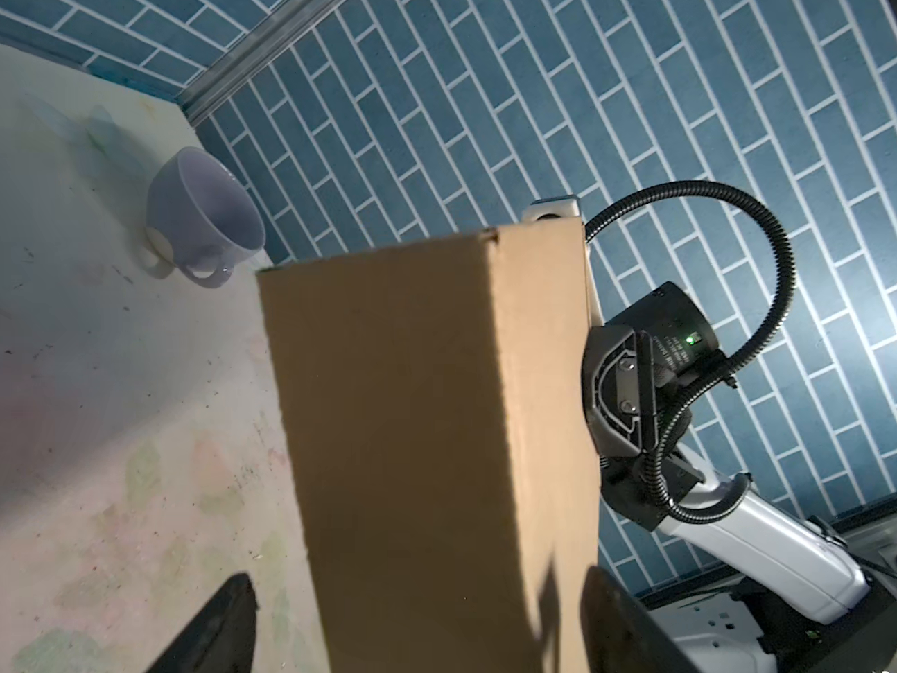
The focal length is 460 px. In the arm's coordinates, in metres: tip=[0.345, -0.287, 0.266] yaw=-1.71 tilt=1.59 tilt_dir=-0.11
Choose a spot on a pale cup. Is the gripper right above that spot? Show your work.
Pale cup: pixel (206, 226)
Spot straight below the gripper: below the picture
Error right in the picture ≈ -0.083 m
Error up in the picture ≈ 0.375 m
Picture right, in the arm's axes = (cos(yaw), sin(yaw)) = (cos(-1.71), sin(-1.71)) = (-0.139, -0.990)
Picture up, in the arm's axes = (-sin(yaw), cos(yaw)) = (0.990, -0.139)
Move = error right × picture right + error up × picture up = -0.083 × (-0.139, -0.990) + 0.375 × (0.990, -0.139) = (0.383, 0.030) m
Goal = tip + move = (0.345, -0.287) + (0.383, 0.030) = (0.728, -0.257) m
Length of the move = √(0.383² + 0.030²) = 0.384 m
Lined up (within 0.02 m)? 0.384 ≥ 0.02, so no
